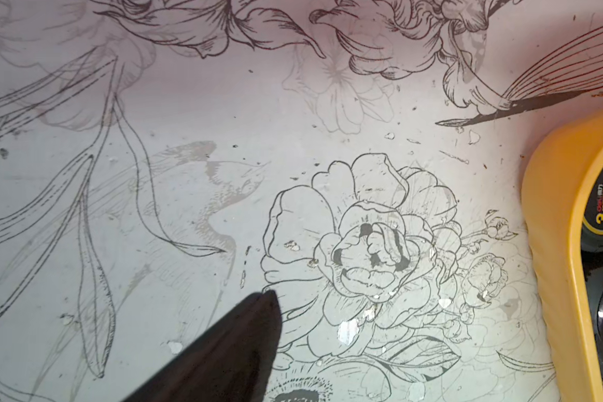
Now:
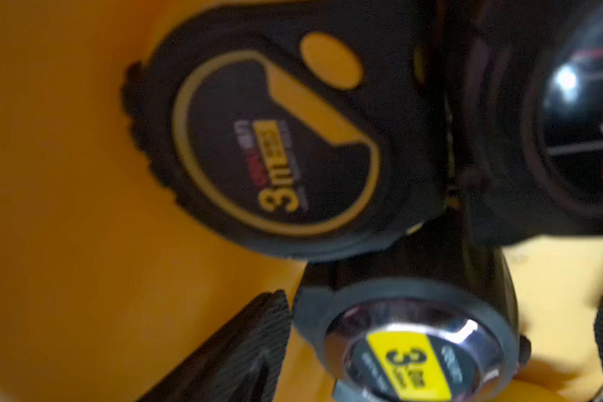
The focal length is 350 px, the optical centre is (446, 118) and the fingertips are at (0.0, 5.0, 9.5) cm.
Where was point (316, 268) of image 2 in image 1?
[595, 258]
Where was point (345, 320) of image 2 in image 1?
out of view
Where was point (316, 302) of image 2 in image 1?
[601, 273]
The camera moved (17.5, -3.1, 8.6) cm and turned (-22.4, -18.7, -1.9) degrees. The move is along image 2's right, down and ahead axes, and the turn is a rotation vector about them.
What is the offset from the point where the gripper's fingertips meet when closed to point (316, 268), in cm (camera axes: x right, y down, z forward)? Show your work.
Same point in image 1: (595, 258)
Lens distortion: small
Corrected for the turn = (595, 258) rotated by (22.4, 18.7, 1.9) degrees = (733, 134)
Shift in x = 733 - 316 = 417 px
Pixels from centre = 733 - 446 = 287 px
Depth = (focal length · move right - pixels from centre · move ahead) / shift = (350 · 17.5 - 287 · 8.6) / 417 = (6125 - 2468.2) / 417 = 3656.8 / 417 = 8.8 cm
Right of the camera ≈ -3.3 cm
Down from the camera ≈ 3.5 cm
Offset = (right, down, depth) - fingertips = (-3.3, 3.5, 8.8) - (0.0, 5.0, 9.5) = (-3.3, -1.5, -0.7) cm
Between the fingers? maybe
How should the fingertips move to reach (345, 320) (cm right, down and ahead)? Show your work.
Same point in image 1: out of view, so can't triangulate
Depth ≈ 8.4 cm
Right of the camera ≈ -2.4 cm
Down from the camera ≈ 4.6 cm
Offset = (right, down, depth) - fingertips = (-2.4, 4.6, 8.4) - (0.0, 5.0, 9.5) = (-2.4, -0.4, -1.1) cm
Between the fingers? maybe
